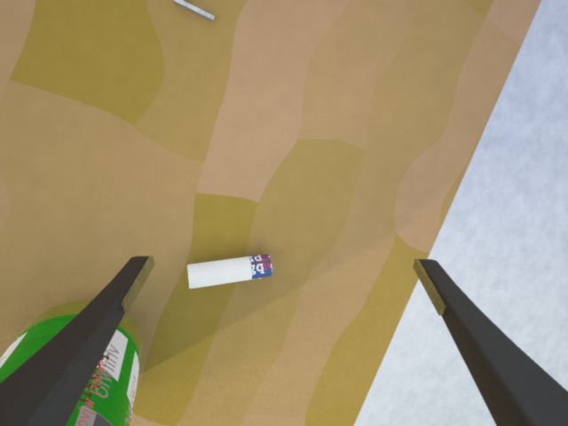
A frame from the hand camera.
<question>How far from the camera would you say the battery at column 229, row 271 is in mm? No need to be exact. Don't use digits.</question>
<answer>One hundred ninety-four millimetres.</answer>
<question>For this image, is the surface at column 227, row 411 less than 94 millimetres away from the camera? Yes or no?</question>
<answer>No.</answer>
<question>What's the length of the vector from the surface at column 227, row 411 to the battery at column 229, row 271 in mm? No need to be exact. Don't use digits.</question>
<answer>One hundred fourteen millimetres.</answer>
